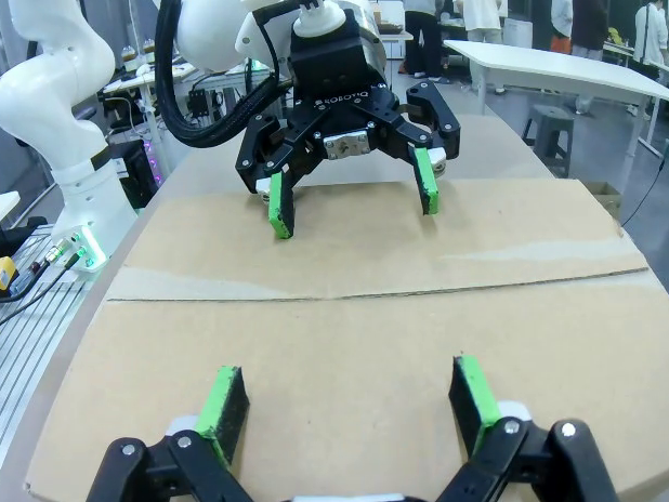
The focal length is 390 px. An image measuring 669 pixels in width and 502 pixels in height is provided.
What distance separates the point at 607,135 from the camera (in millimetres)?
2854

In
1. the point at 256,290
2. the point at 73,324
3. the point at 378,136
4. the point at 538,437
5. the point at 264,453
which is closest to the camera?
the point at 538,437

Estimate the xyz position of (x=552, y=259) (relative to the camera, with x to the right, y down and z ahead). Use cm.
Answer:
(13.0, 0.4, 20.9)

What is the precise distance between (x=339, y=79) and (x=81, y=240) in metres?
0.564

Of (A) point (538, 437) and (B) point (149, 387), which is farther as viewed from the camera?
(B) point (149, 387)

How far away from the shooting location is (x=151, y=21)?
359.3 cm

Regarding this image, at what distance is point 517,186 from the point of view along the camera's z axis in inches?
10.81

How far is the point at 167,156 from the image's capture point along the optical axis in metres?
2.037

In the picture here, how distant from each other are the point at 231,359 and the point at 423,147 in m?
0.170

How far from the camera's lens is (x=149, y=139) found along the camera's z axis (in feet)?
7.032

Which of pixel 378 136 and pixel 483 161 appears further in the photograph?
pixel 483 161

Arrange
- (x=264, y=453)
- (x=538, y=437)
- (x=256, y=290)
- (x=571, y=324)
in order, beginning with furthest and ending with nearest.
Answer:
1. (x=256, y=290)
2. (x=571, y=324)
3. (x=264, y=453)
4. (x=538, y=437)

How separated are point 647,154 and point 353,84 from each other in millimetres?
3614

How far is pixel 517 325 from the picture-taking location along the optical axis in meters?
0.175

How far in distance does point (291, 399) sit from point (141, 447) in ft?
0.260

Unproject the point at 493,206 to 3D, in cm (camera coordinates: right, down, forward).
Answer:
(11.0, -3.2, 25.7)

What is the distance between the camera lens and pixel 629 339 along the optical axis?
14.5cm

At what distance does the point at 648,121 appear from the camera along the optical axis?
10.097 feet

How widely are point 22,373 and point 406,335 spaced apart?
598mm

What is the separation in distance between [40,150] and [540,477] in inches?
28.17

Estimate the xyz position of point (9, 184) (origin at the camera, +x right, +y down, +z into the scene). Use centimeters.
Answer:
(-292.8, -62.2, 262.1)

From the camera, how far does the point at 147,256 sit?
0.240 meters

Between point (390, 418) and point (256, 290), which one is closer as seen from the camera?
point (390, 418)
